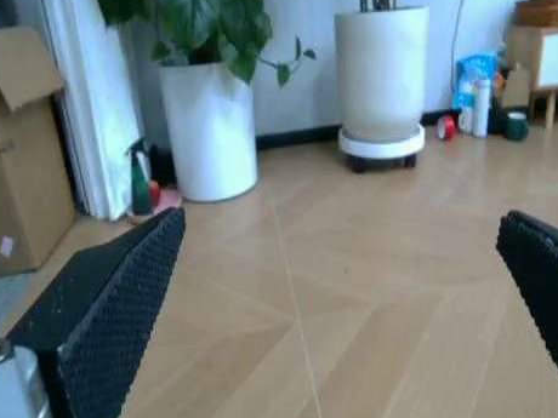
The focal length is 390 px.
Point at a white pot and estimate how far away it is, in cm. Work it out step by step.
Position in the image: (209, 106)
Opposite edges: (170, 135), (253, 128)
Span in the image = sqrt((253 - 170)^2 + (135 - 128)^2) = 83 px
Physical span: about 33.2 cm
Depth = focal length * physical span / span in the image = 390 * 33.2 / 83 = 156.0 cm
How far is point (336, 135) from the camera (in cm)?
216.1
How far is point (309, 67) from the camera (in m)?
2.05
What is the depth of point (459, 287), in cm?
106.2
